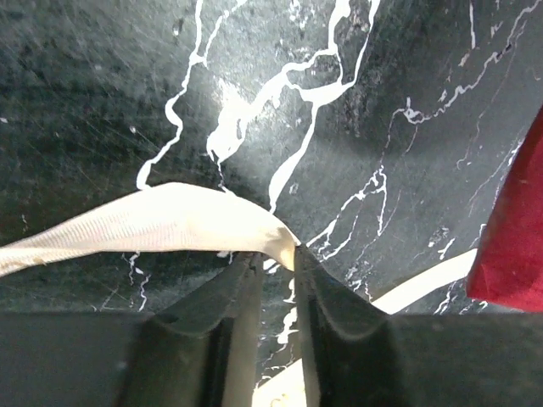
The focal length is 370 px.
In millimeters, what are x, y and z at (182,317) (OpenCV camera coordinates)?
(-18, 23, 75)

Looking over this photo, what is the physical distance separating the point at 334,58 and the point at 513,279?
0.084 meters

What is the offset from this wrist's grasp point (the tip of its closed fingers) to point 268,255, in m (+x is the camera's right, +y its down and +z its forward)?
(-0.003, 0.003, 0.005)

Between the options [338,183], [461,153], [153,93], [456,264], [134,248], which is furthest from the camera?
[456,264]

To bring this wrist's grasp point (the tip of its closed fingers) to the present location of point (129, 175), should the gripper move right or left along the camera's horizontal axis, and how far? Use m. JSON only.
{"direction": "left", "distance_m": 0.045}

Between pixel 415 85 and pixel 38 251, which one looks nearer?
pixel 38 251

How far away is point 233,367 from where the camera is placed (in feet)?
0.202

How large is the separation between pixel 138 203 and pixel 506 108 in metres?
0.163

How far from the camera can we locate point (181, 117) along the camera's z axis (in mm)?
108

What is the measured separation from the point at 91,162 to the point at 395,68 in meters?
0.104

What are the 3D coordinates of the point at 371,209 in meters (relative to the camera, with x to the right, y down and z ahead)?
(0.045, 0.003, 0.166)

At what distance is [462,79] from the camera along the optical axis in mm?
144

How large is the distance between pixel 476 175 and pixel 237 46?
0.143 metres

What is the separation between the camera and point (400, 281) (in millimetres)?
212

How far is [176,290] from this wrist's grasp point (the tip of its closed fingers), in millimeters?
42

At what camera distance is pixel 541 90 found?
16.7 centimetres

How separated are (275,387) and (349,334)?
0.670 ft

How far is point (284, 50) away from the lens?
0.358 ft

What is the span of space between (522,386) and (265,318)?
158 millimetres

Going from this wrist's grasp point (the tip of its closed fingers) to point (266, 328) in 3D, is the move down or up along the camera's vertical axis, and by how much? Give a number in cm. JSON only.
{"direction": "down", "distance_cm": 4.4}

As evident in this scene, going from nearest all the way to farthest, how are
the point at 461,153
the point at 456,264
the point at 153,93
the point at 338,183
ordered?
the point at 153,93, the point at 338,183, the point at 461,153, the point at 456,264

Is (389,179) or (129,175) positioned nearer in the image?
(129,175)

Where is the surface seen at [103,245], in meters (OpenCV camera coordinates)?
(-0.054, 0.014, 0.120)

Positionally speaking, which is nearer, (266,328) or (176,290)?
(176,290)

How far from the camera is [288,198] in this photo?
0.464 ft

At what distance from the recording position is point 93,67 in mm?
92

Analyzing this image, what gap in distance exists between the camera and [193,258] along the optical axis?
0.455 ft
